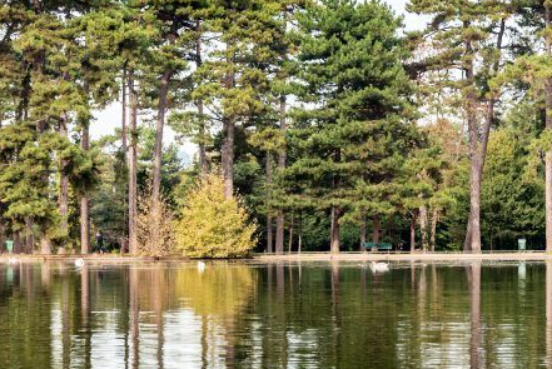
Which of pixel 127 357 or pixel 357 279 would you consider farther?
pixel 357 279

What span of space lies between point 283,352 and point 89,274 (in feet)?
122

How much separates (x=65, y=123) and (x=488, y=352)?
57351 mm

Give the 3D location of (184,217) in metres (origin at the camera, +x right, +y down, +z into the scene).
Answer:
(-5.23, 1.87, 78.82)

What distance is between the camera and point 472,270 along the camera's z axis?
6282 cm

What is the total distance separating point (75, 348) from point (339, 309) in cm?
1166

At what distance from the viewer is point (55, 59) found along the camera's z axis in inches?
3120

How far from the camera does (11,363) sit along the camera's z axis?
24.0 metres

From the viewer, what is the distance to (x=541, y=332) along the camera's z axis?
29.4 meters

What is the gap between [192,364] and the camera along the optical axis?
77.9ft

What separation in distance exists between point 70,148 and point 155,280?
2332 cm

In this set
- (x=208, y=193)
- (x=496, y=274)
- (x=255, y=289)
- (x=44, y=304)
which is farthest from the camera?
(x=208, y=193)

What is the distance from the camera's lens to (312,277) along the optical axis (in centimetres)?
5741

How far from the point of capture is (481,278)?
54879 mm

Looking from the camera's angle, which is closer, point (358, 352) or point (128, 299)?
point (358, 352)

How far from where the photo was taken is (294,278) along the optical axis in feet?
185

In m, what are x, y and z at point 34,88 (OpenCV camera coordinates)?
(-13.64, -5.43, 78.11)

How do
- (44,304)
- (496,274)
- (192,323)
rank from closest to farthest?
1. (192,323)
2. (44,304)
3. (496,274)

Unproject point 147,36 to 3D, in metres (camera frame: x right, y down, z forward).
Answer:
(-7.20, -8.24, 77.43)

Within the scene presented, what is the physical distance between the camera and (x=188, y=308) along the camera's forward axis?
1488 inches

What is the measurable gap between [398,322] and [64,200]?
49.8 metres

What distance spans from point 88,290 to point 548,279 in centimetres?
1836

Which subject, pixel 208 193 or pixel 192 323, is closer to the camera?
pixel 192 323
